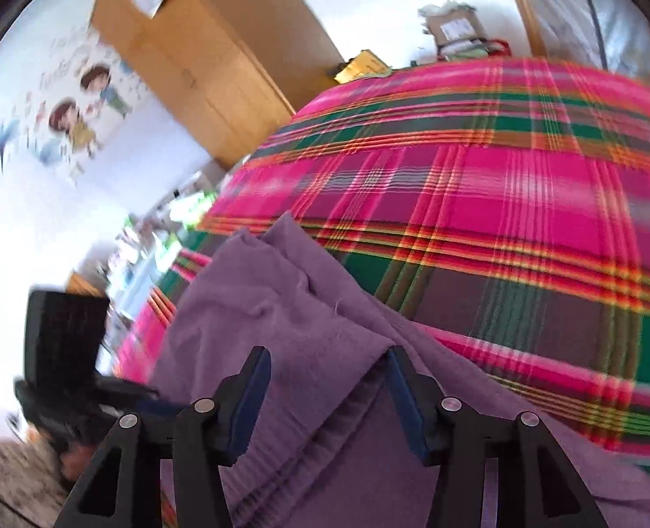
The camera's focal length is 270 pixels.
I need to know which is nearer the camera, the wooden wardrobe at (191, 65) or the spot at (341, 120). The spot at (341, 120).
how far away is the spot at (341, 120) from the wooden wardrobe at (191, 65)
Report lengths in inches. 43.4 inches.
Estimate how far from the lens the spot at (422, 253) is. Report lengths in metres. 0.163 metres.
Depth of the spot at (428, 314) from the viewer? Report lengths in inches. 5.4 inches.
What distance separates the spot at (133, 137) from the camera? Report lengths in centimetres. 118.0 centimetres.
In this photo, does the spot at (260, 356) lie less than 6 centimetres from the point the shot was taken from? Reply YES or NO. NO.
